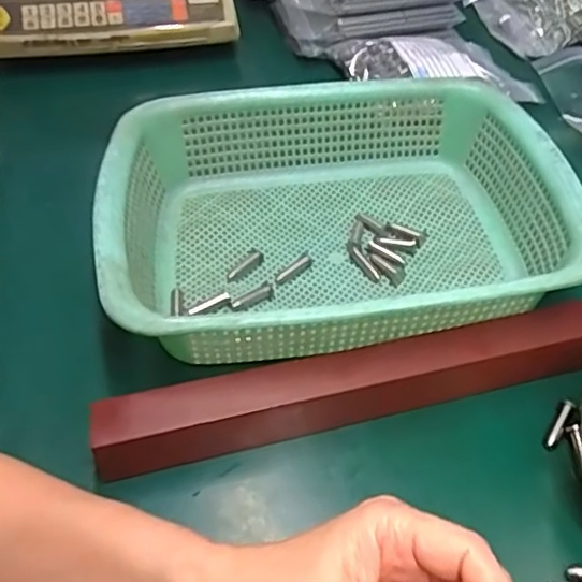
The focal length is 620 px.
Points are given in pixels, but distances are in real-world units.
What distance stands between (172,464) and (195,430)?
0.032 metres

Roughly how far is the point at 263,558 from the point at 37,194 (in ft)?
1.158

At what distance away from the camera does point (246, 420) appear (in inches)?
13.16

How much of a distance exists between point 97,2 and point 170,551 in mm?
520

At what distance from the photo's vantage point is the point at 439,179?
49.2cm

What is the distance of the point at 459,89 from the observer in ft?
1.504

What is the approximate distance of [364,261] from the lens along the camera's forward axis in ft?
1.460

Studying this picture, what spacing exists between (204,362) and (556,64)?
1.441 feet

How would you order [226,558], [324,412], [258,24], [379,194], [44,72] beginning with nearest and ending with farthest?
[226,558] → [324,412] → [379,194] → [44,72] → [258,24]

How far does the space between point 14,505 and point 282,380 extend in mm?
135

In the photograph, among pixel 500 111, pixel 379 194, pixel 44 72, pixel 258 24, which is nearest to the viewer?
pixel 500 111

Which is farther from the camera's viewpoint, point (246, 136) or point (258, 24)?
point (258, 24)

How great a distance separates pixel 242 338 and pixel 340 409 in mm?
68

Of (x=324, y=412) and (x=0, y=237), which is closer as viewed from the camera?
(x=324, y=412)

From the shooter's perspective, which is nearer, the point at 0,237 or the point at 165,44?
the point at 0,237

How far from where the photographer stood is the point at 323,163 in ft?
1.635

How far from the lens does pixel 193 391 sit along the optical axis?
0.337 metres

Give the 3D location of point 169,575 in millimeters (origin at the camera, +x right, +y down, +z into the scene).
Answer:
(-46, 107, 253)

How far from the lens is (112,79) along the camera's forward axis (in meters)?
0.594

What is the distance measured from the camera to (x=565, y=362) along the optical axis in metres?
0.375

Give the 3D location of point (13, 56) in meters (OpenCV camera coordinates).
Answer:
(-0.268, -0.228, 0.594)

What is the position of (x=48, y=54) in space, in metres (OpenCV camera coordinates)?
(-0.236, -0.232, 0.596)

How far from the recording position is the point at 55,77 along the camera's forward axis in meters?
0.591
